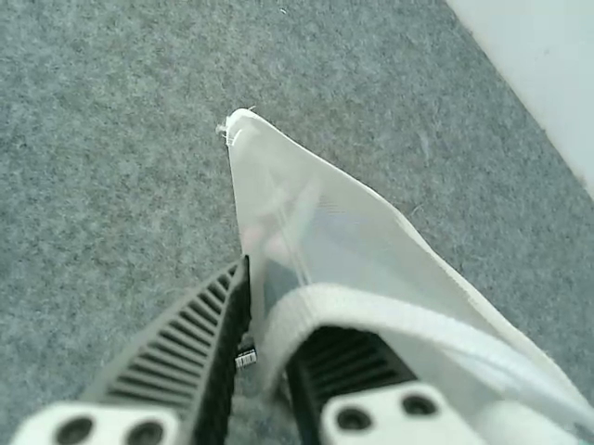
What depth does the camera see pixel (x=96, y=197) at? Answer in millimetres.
Depth: 236 mm.
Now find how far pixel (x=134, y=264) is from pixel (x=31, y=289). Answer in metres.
About 0.051 m, straight-line.
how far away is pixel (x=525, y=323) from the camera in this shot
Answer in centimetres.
Estimated at 35.0 cm.
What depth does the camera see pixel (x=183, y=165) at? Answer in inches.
It's about 10.0 in away.
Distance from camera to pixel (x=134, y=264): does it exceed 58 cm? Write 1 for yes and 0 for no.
0
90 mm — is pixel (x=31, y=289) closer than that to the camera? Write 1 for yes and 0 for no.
0
